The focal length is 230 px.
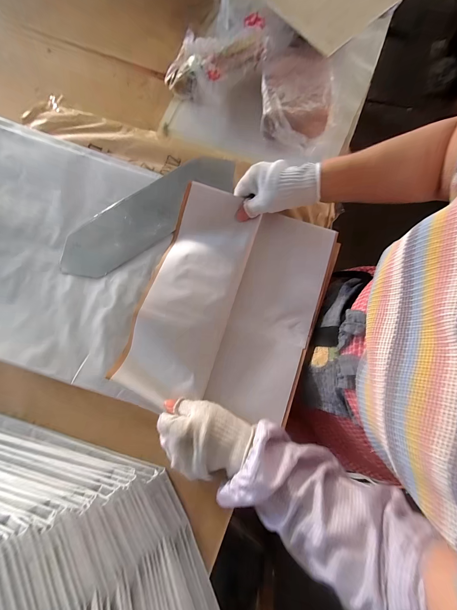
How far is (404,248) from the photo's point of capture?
248 millimetres

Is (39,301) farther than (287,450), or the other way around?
(39,301)

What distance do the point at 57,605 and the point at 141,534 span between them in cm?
8.7

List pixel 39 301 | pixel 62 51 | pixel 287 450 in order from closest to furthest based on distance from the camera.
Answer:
pixel 287 450 → pixel 39 301 → pixel 62 51

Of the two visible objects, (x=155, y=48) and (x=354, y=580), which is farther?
(x=155, y=48)

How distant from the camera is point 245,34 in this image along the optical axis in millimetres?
425

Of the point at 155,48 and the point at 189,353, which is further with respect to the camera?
the point at 155,48

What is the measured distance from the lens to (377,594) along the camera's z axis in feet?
0.66

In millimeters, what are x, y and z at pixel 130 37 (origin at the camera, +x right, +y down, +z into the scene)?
(-233, -632, 548)

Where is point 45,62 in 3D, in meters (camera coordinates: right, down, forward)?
(-0.386, -0.509, 0.488)

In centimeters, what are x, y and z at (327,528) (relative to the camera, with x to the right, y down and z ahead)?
(9.6, 21.8, 22.6)

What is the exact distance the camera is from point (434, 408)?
0.18 meters

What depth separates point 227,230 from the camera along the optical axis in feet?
1.29

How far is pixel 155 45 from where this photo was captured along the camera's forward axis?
0.56 metres

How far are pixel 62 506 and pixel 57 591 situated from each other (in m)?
0.06

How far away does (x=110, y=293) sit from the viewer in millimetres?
370

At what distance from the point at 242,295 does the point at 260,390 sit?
0.15 meters

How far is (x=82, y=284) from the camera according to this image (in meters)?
0.37

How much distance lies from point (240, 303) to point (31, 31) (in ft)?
2.47

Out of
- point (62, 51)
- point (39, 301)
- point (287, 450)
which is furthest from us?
point (62, 51)

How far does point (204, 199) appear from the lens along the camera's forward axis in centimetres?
36.4

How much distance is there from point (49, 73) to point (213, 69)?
0.36 metres

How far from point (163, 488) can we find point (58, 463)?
138mm
